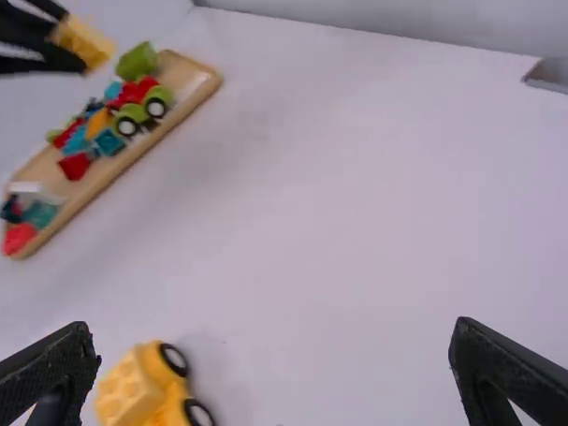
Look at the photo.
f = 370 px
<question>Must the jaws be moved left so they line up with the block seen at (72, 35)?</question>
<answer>yes</answer>
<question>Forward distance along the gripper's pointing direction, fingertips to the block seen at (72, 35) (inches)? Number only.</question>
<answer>7.2</answer>
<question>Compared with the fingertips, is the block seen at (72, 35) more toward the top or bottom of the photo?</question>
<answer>top</answer>
